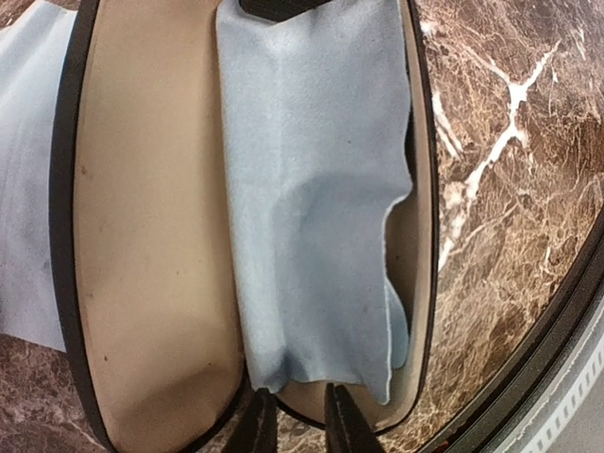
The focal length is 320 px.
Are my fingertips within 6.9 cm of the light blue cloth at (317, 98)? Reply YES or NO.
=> NO
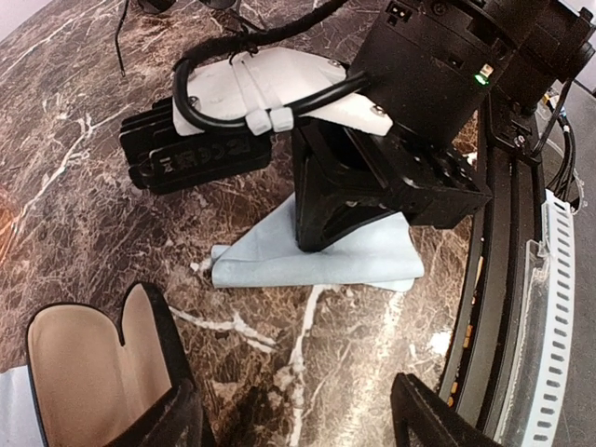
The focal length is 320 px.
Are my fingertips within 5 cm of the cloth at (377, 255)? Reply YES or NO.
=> NO
